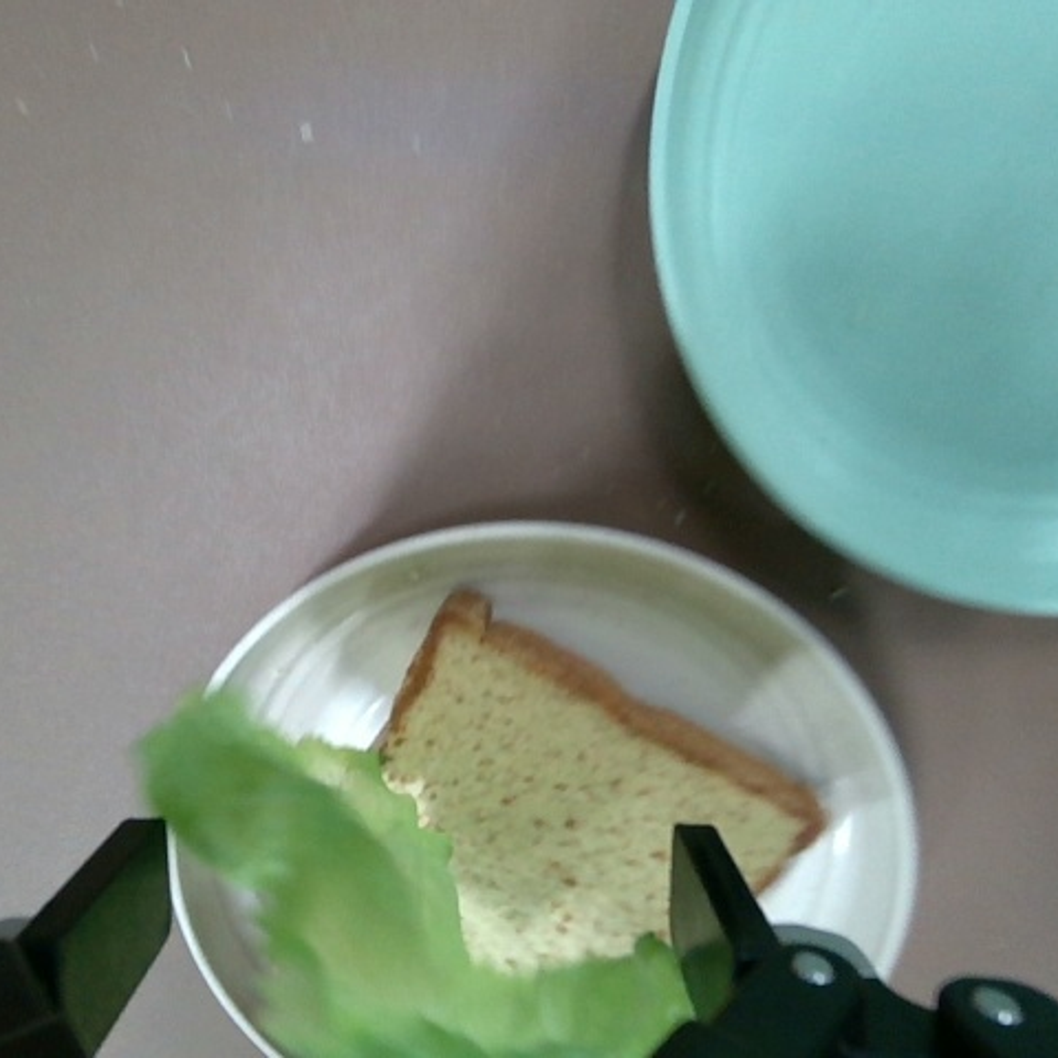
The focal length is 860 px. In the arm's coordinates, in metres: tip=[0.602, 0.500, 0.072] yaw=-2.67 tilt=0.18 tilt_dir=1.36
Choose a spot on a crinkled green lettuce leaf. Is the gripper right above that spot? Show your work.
Crinkled green lettuce leaf: at (300, 821)
Where the gripper would land: (463, 722)
Error right in the picture ≈ -0.023 m
Error up in the picture ≈ 0.008 m (measured in the arm's xy plane; from this camera angle, the point appears below the landing spot)
Picture right, in the arm's axes = (cos(yaw), sin(yaw)) = (cos(-2.67), sin(-2.67)) = (-0.891, -0.454)
Picture up, in the arm's axes = (-sin(yaw), cos(yaw)) = (0.454, -0.891)
Move = error right · picture right + error up · picture up = -0.023 · (-0.891, -0.454) + 0.008 · (0.454, -0.891) = (0.024, 0.003) m
New position = tip + move = (0.602, 0.500) + (0.024, 0.003) = (0.626, 0.503) m
Length of the move = √(0.024² + 0.003²) = 0.024 m
Lined up (within 0.02 m)? 0.024 ≥ 0.02, so no
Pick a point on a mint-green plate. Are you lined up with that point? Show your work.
Mint-green plate: at (918, 203)
Where the gripper would land: (463, 722)
Error right in the picture ≈ 0.105 m
Error up in the picture ≈ 0.122 m
Picture right, in the arm's axes = (cos(yaw), sin(yaw)) = (cos(-2.67), sin(-2.67)) = (-0.891, -0.454)
Picture up, in the arm's axes = (-sin(yaw), cos(yaw)) = (0.454, -0.891)
Move = error right · picture right + error up · picture up = 0.105 · (-0.891, -0.454) + 0.122 · (0.454, -0.891) = (-0.038, -0.156) m
New position = tip + move = (0.602, 0.500) + (-0.038, -0.156) = (0.564, 0.344) m
Length of the move = √((-0.038)² + (-0.156)²) = 0.161 m
Lined up (within 0.02 m)? 0.161 ≥ 0.02, so no
